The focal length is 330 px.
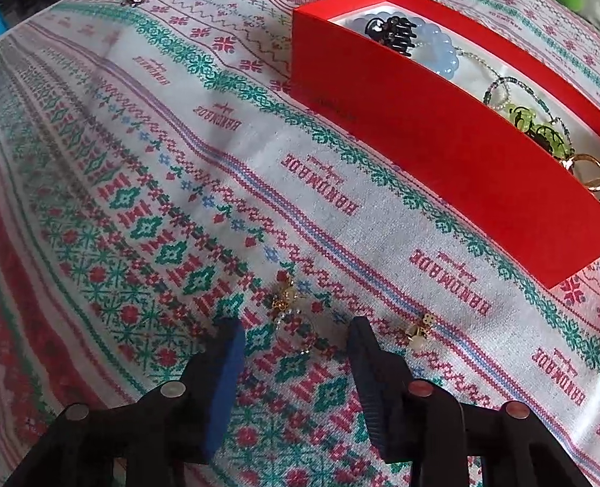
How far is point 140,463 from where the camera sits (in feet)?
0.166

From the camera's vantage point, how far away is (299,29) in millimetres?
136

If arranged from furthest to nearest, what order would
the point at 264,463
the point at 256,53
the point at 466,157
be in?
the point at 256,53
the point at 466,157
the point at 264,463

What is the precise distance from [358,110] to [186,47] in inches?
5.09

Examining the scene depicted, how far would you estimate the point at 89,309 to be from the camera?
0.105 metres

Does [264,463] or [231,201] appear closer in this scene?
[264,463]

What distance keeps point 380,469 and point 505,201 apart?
115 mm

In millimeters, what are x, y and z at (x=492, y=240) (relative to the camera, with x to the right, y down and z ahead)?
(89, -1, 136)

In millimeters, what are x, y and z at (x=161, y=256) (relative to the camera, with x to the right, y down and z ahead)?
(-55, 5, 125)

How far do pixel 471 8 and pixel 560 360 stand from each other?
0.322m

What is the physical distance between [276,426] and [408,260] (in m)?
0.080

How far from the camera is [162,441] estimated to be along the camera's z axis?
57mm

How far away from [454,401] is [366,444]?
4.0 centimetres

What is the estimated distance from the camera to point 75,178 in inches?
5.43

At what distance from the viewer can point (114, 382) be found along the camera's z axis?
93 millimetres

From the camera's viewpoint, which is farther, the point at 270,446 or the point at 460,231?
the point at 460,231

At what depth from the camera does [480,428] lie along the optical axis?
0.207 feet

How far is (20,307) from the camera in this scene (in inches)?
4.03

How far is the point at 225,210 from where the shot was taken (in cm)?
13.7

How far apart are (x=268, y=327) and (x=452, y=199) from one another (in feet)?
0.328

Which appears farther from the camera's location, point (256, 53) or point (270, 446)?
point (256, 53)

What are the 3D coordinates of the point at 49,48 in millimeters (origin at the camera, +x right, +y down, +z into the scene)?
(-237, -185, 206)

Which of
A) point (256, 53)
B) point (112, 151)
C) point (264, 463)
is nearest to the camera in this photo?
point (264, 463)
